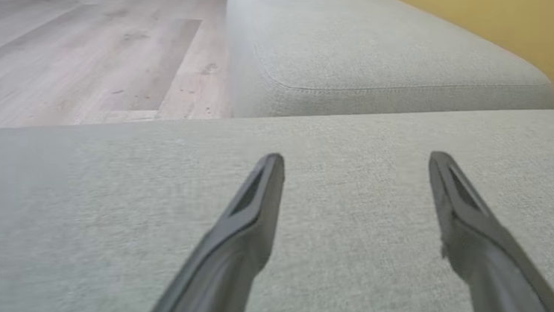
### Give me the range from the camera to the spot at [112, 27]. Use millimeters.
1962mm

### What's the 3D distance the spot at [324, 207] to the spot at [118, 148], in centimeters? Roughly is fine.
16cm

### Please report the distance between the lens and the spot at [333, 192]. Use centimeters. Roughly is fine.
23cm

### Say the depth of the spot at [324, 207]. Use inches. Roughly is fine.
9in

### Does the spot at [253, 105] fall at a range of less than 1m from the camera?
yes

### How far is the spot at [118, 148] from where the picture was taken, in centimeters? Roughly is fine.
28cm

